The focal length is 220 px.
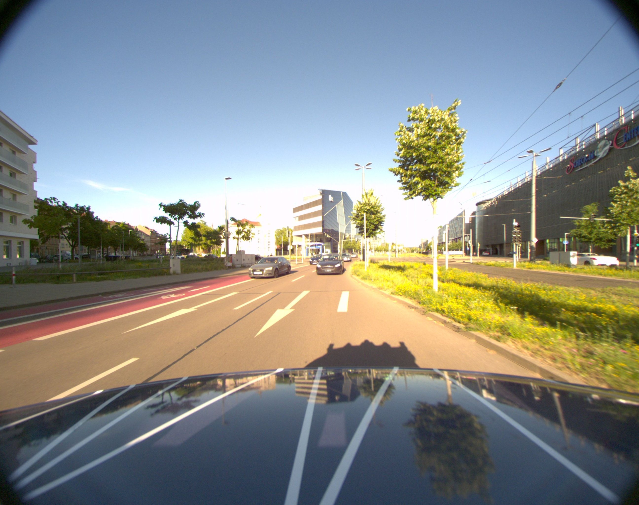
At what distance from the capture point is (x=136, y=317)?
6.48 meters

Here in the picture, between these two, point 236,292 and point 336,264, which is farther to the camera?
point 336,264

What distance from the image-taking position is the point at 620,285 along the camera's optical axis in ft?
34.7

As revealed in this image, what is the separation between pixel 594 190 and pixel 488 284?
5615 centimetres

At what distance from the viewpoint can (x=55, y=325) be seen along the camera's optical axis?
5861 mm

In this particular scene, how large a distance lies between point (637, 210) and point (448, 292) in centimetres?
1767

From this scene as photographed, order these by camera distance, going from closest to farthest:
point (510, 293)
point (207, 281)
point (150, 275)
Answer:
point (510, 293)
point (207, 281)
point (150, 275)

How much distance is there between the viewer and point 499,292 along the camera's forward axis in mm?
8530

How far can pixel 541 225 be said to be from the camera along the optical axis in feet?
196

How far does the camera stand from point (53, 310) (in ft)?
25.1

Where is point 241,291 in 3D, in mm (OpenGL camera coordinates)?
(-3650, -1657, -10338)

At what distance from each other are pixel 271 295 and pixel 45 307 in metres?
7.88

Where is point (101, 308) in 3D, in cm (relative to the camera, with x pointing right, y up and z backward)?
(-755, -183, -773)

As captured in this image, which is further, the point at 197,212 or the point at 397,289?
the point at 197,212

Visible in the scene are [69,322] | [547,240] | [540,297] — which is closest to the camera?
[69,322]

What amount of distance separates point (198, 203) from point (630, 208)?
30.1 meters

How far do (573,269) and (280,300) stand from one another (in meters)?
20.5

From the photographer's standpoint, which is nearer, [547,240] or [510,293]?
[510,293]

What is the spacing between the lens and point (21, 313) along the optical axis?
732cm

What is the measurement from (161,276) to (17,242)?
32493mm

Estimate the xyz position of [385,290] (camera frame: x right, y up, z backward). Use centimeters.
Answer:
(252, -137, -876)

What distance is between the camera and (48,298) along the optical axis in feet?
29.1

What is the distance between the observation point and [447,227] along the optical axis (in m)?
15.8
